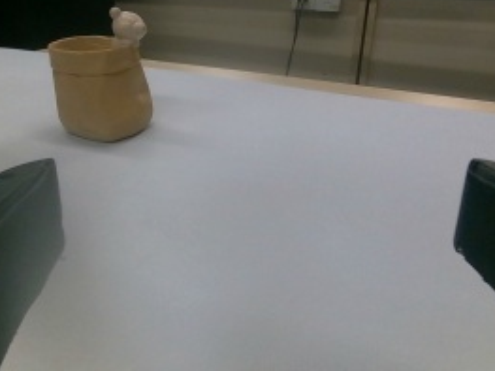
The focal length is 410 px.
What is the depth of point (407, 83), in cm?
148.2
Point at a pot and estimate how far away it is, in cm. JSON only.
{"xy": [102, 89], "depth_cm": 33.2}
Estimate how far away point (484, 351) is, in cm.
17.0
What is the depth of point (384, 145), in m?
0.337
